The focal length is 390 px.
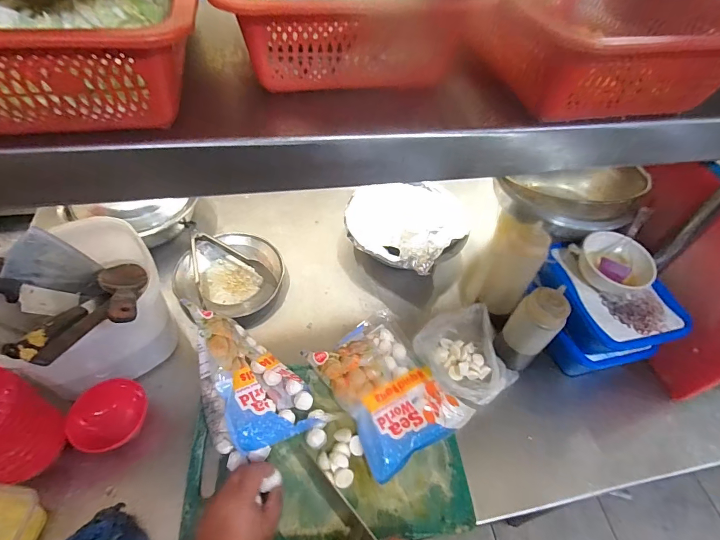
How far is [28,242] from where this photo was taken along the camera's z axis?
0.577m

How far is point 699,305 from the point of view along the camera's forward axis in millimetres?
608

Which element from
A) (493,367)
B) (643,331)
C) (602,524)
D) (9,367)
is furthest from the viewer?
(602,524)

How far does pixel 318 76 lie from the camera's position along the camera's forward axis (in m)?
0.327

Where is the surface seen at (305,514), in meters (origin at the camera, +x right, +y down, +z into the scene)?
(-0.079, 0.352, 0.560)

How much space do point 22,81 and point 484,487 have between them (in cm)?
67.7

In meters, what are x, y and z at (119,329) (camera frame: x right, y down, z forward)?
(-0.332, 0.082, 0.537)

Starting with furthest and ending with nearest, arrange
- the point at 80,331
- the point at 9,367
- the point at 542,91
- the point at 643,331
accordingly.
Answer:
the point at 643,331 > the point at 9,367 > the point at 80,331 > the point at 542,91

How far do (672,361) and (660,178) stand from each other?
31.3 centimetres

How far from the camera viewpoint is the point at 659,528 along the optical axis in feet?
4.203

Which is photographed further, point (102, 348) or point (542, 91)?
point (102, 348)

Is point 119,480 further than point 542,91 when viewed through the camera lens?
Yes

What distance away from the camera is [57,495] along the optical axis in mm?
521

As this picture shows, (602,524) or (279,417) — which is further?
(602,524)

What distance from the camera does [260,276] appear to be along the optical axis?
789 mm

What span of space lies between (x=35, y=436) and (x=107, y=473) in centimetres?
11.1

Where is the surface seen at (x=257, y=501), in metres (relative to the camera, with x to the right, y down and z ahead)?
(-0.133, 0.302, 0.506)

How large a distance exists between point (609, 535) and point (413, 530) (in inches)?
43.29

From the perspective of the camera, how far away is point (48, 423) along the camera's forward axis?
51.6 cm

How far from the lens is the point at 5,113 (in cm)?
25.5

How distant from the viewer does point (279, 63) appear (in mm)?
312

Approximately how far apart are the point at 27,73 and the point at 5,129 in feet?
0.180

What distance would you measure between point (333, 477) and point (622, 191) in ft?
2.217
